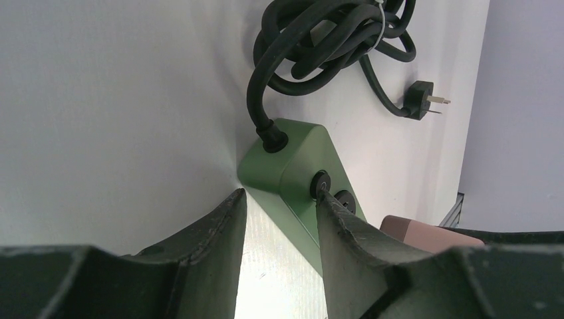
Question: Sliding a ruler held flat across the picture from its top edge downward, which of the plug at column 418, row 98 or the green power strip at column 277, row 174 does the ruler reach first?
a) the plug
b) the green power strip
Answer: a

Question: If this photo were printed on thin paper and viewed from the front, which side would the plug be on, right or left?
a) left
b) right
Answer: b

Question: Would pulling the plug to the right bring it closer to the centre of the photo?
a) no
b) yes
Answer: a

Question: If a depth cutoff kept only the closer of the plug and the green power strip, would the plug be cut out?
a) yes
b) no
Answer: a

Question: In a re-render with exponential distance fog, which would show stronger contrast, the plug or the green power strip?
a) the plug
b) the green power strip
Answer: b

